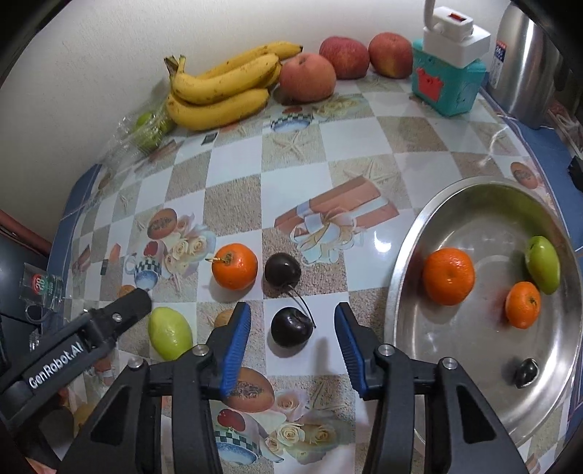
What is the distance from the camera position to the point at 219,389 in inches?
2.46

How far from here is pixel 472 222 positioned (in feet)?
0.457

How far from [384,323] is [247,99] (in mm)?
282

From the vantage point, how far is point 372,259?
16.0 centimetres

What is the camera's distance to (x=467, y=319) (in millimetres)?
124

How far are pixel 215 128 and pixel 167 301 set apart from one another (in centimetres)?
23.3

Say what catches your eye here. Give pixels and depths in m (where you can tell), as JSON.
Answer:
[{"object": "orange", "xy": [234, 266], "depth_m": 0.155}, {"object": "dark cherry", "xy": [292, 326], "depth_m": 0.139}, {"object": "green fruit", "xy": [170, 332], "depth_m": 0.149}, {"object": "steel kettle", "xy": [525, 66]}, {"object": "dark fruit", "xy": [527, 372]}, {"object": "steel bowl", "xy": [408, 263], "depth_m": 0.123}]

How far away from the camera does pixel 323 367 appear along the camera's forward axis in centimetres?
14.3

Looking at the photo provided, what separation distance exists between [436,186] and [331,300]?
5.41 inches

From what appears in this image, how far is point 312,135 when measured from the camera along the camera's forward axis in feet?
0.699

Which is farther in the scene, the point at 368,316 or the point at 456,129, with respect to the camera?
the point at 456,129

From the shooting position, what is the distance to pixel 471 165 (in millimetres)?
159

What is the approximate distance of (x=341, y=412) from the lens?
12.7 centimetres

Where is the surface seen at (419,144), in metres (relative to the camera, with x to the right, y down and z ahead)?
(0.130, -0.107, 0.180)

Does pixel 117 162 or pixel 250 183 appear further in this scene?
pixel 117 162

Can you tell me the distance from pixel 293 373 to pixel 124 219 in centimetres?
30.0

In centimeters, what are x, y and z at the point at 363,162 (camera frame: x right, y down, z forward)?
(6.7, -8.2, 18.8)
